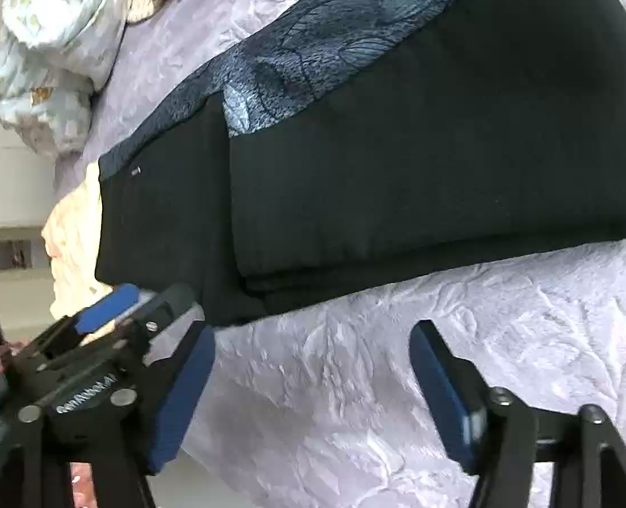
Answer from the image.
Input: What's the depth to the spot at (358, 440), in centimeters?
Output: around 19.6 centimeters
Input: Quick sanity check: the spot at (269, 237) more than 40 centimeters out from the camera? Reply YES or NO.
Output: NO
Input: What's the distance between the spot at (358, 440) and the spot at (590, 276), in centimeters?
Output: around 16.2 centimeters
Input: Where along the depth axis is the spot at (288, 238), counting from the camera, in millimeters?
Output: around 183 millimeters
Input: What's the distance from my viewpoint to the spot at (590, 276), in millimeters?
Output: around 115 millimeters
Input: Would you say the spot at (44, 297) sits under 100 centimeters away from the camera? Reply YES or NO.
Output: NO
